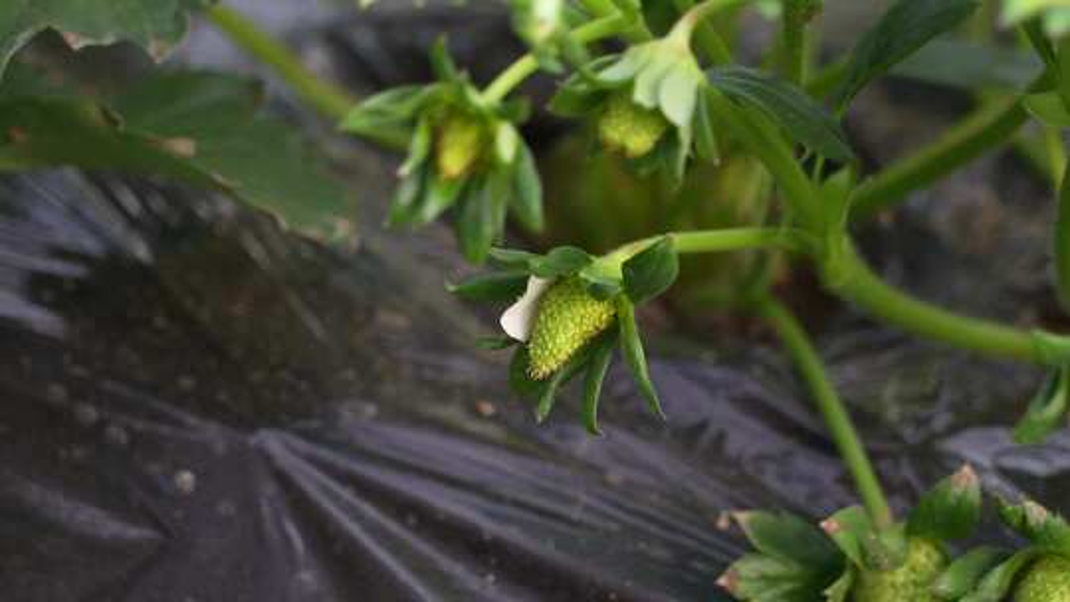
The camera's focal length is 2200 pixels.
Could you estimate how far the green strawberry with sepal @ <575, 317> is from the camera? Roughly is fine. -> Looks like 0.30 m.
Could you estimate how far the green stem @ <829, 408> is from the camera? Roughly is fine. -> Looks like 0.38 m.
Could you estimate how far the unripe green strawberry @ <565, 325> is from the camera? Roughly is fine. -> Looks like 0.30 m.
